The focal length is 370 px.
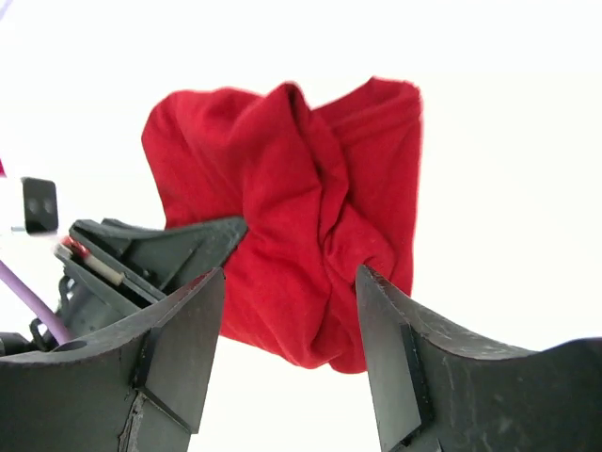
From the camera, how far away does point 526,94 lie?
20.3cm

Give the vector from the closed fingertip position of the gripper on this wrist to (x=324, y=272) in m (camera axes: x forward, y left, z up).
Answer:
(0.068, -0.018, -0.006)

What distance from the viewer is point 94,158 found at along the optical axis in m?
0.404

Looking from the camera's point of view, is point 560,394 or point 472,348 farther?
point 472,348

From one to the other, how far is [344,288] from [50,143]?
425 millimetres

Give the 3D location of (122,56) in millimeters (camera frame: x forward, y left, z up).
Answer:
(362, 177, 170)

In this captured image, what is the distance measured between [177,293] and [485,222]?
183 millimetres

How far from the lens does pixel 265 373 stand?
318 millimetres

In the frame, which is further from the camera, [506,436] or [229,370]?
[229,370]

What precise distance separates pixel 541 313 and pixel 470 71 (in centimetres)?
14.5

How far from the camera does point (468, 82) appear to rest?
21.6 centimetres

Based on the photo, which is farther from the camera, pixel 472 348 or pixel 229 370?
pixel 229 370

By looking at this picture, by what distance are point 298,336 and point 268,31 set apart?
0.221 m

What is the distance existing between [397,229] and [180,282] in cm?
15.9

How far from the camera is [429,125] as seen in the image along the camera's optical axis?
0.230m

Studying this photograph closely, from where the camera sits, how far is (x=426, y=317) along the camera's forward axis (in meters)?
0.092

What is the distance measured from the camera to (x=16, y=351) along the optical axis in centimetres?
23.7

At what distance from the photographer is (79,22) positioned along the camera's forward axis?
38.9 cm

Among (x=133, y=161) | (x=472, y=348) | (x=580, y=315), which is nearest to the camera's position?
(x=472, y=348)

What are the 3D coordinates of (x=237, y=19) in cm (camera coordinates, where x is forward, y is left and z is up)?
(29.1, 5.2, 16.5)

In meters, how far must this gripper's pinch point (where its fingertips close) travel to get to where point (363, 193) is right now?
0.086

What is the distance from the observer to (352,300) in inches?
8.40

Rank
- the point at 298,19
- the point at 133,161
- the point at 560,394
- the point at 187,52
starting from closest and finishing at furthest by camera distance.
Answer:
the point at 560,394, the point at 298,19, the point at 187,52, the point at 133,161

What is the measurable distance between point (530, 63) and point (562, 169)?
0.197 feet

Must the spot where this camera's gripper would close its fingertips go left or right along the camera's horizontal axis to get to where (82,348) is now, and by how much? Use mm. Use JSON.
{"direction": "left", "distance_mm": 38}

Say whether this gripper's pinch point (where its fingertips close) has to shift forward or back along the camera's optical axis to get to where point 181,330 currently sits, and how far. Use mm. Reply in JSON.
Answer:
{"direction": "back", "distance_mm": 52}

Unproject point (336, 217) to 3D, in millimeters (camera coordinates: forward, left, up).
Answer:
(211, -19, 7)
